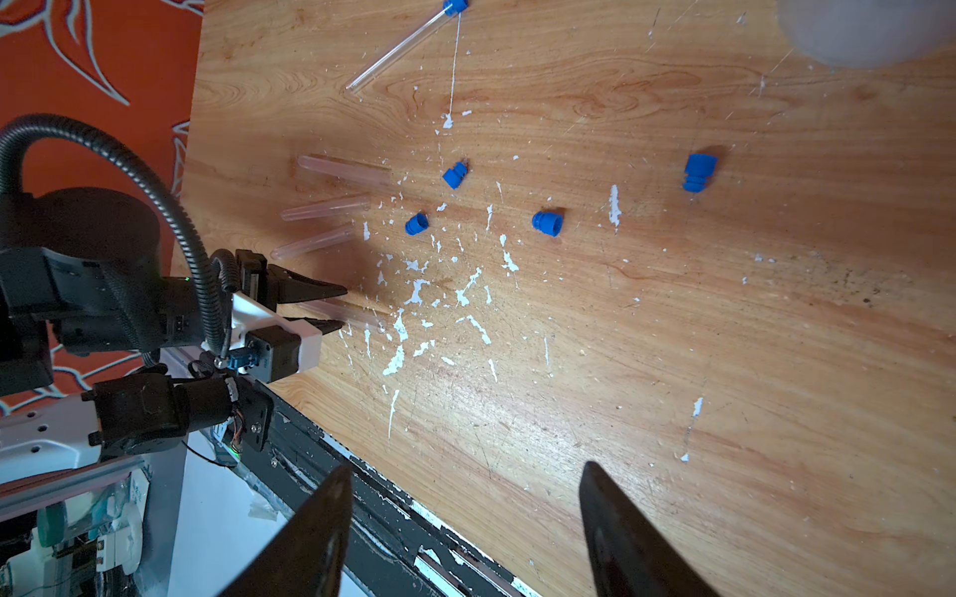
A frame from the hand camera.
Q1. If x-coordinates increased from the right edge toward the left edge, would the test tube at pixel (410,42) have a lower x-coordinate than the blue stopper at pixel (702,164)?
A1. No.

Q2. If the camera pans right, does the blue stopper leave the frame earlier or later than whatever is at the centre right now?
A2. Later.

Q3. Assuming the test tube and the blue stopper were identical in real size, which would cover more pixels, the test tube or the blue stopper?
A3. The blue stopper.

